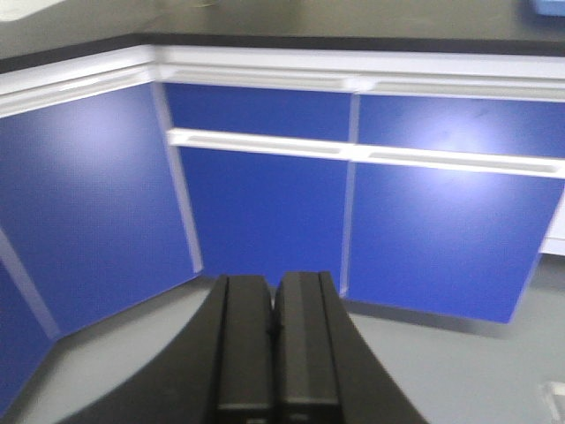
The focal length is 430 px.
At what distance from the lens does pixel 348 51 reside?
0.720 m

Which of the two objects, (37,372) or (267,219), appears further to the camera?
(37,372)

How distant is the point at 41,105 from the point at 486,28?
754 millimetres

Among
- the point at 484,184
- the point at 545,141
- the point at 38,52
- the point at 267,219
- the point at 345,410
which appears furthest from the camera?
the point at 267,219

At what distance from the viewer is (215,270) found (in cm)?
116.5

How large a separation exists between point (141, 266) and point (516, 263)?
0.852 metres

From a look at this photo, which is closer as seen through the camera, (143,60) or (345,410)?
(345,410)

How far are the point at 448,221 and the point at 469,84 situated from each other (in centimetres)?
30.1

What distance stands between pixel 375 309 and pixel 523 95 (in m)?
0.701

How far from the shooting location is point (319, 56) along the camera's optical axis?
28.95 inches

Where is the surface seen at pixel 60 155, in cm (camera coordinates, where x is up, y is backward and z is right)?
(7.0, -82.7, -40.3)

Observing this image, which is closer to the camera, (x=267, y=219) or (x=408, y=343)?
(x=267, y=219)

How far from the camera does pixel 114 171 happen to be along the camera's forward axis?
901 millimetres

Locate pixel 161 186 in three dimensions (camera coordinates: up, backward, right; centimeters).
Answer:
(1.4, -97.8, -25.2)

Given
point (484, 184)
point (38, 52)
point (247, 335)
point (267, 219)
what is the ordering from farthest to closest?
point (267, 219), point (484, 184), point (38, 52), point (247, 335)

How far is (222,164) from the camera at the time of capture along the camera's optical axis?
938 millimetres

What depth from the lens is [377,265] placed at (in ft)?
3.387

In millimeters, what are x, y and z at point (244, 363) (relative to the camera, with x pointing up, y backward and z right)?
(-32, -83, -6)

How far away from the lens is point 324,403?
71 mm

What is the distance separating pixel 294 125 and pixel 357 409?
2.618ft

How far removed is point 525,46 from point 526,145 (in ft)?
0.632

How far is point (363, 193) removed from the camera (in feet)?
2.983

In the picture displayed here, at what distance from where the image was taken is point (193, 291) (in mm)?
1273
